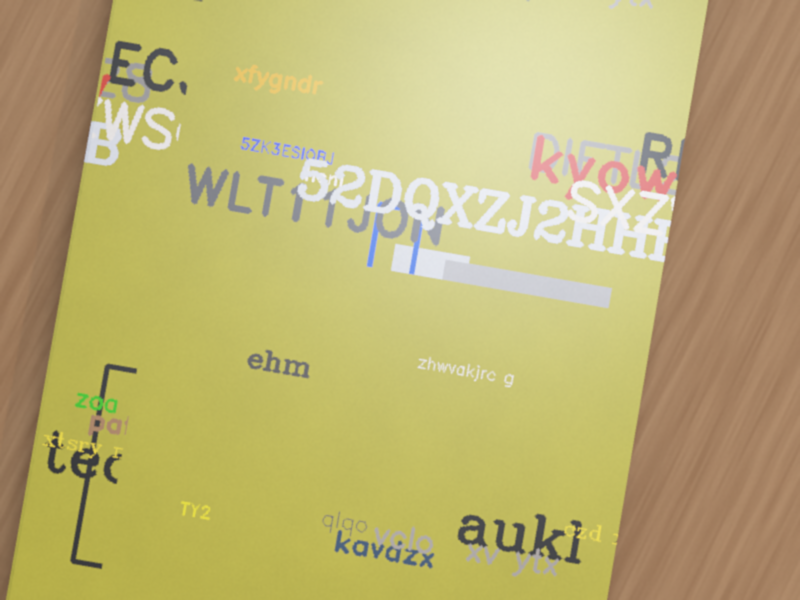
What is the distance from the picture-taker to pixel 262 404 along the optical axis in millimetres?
465

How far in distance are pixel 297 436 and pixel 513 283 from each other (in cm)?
7.4

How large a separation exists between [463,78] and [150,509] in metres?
0.148

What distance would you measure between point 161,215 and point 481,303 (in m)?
0.093

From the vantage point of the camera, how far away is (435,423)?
465 mm

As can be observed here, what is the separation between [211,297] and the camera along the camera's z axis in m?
0.466

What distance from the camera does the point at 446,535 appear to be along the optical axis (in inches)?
18.28

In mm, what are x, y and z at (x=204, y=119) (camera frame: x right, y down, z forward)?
(-55, -50, 467)

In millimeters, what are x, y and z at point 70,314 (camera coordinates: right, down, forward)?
(-92, 4, 466)

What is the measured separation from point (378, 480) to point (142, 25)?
0.143m

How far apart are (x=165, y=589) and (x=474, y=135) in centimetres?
15.3

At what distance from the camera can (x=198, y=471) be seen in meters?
0.465

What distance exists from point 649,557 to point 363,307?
11.1 cm

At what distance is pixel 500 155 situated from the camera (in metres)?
0.467

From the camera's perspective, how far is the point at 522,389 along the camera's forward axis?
0.465 meters

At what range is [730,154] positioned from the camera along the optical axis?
1.600 feet

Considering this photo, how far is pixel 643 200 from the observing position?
467 mm

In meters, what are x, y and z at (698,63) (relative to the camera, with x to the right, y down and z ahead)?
(0.087, -0.069, 0.488)
